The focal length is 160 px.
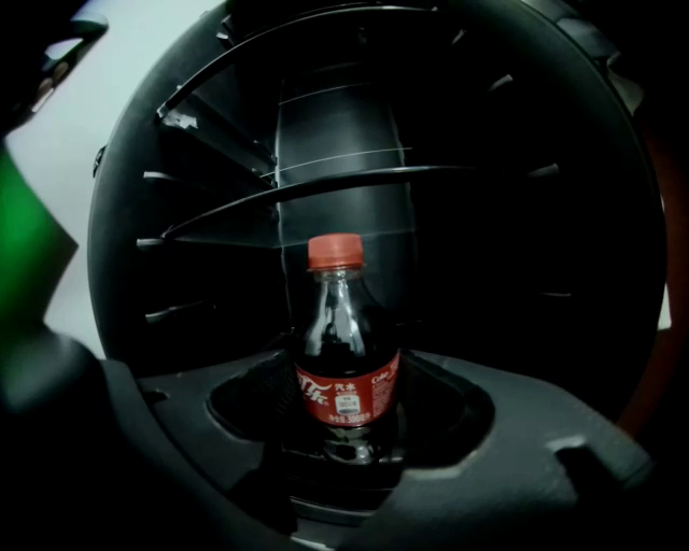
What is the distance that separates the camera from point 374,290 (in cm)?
32.3

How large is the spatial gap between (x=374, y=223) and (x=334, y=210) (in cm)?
8.4

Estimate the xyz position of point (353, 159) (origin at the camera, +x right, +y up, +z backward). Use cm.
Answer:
(1.7, 23.6, -29.8)

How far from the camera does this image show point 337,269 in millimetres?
75

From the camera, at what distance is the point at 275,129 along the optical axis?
305 millimetres

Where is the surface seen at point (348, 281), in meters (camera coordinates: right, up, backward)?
(0.001, -0.004, -0.077)

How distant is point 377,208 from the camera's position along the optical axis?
0.996 ft

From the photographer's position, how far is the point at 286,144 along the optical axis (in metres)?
0.314

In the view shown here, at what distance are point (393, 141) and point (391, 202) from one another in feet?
0.467

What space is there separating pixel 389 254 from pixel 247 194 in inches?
11.25

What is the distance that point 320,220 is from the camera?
0.321 m

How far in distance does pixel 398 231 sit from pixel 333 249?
0.264 meters

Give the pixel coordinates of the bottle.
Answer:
(348, 345)

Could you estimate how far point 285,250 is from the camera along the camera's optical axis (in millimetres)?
339

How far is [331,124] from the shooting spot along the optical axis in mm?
300

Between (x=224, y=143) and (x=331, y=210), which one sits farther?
(x=331, y=210)
